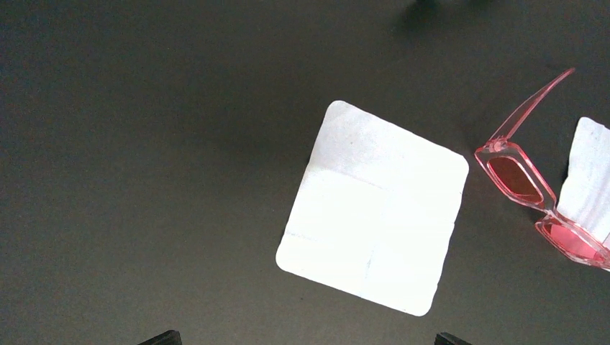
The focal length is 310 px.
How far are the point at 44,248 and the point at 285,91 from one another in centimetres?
19.2

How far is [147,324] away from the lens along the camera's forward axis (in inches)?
8.10

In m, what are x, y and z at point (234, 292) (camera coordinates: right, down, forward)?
(-0.051, 0.083, 0.220)

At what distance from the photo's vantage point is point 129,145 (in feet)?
0.701

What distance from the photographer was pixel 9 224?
0.194 metres

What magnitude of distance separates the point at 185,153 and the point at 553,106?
337 millimetres

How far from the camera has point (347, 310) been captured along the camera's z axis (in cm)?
23.6

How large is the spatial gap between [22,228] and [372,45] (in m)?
0.283

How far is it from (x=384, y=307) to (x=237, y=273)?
0.117 meters

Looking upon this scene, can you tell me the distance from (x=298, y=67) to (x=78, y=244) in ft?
0.648

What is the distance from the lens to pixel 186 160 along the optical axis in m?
0.221

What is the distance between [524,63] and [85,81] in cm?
37.1

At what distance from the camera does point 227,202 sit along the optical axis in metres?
0.224

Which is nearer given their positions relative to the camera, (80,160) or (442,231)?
(80,160)

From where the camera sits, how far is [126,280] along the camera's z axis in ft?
0.675

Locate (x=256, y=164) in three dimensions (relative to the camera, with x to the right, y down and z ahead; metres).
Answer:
(-0.038, -0.008, 0.231)

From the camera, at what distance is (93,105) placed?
0.211 meters

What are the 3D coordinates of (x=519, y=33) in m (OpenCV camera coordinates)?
(0.204, -0.137, 0.298)

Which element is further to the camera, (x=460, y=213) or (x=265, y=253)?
(x=460, y=213)

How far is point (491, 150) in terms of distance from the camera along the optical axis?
9.88 inches

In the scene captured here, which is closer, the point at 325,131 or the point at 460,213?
the point at 325,131
